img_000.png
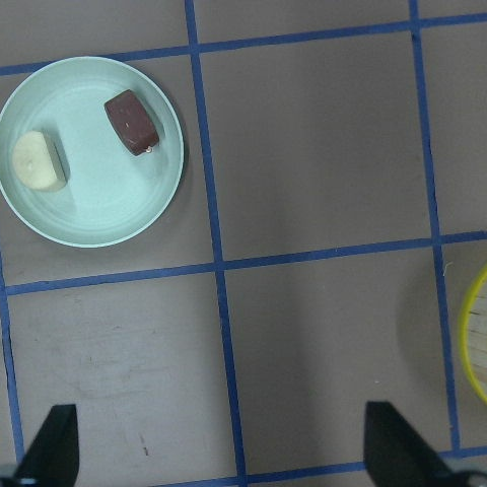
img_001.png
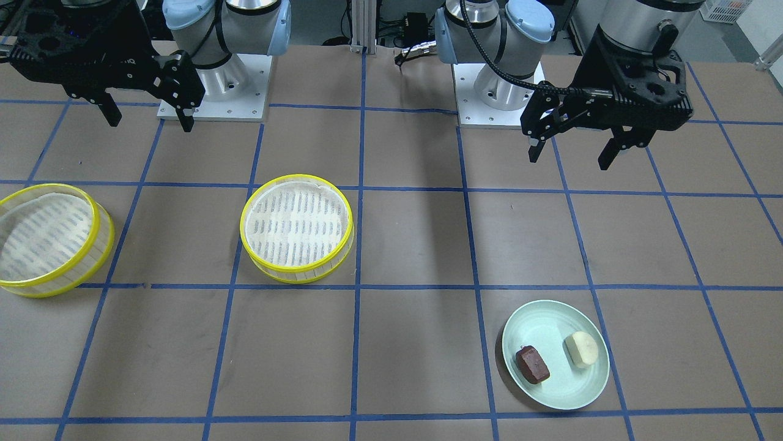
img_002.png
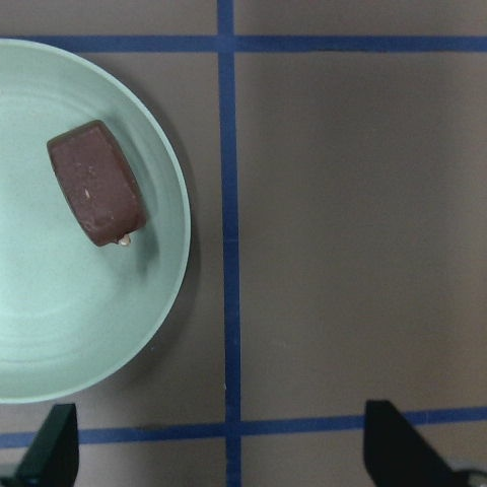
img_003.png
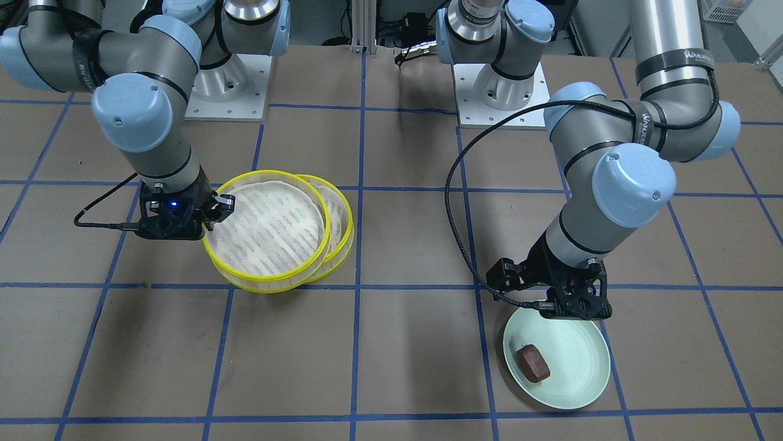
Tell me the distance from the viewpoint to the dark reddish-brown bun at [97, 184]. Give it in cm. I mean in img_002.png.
23.9 cm.

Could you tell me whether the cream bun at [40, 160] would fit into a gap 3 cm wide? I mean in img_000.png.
No.

